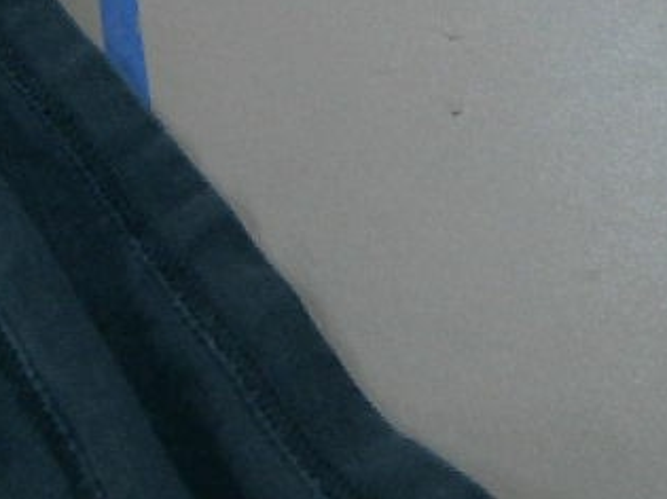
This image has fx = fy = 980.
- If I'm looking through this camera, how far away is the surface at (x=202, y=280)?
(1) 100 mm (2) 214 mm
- (2) 214 mm
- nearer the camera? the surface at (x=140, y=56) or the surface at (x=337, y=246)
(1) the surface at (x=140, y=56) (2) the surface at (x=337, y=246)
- (2) the surface at (x=337, y=246)
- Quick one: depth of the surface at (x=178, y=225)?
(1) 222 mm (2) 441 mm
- (1) 222 mm
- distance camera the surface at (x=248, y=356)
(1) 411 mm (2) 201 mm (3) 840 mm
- (2) 201 mm
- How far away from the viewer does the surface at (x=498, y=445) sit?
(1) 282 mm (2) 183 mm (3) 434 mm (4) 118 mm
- (2) 183 mm
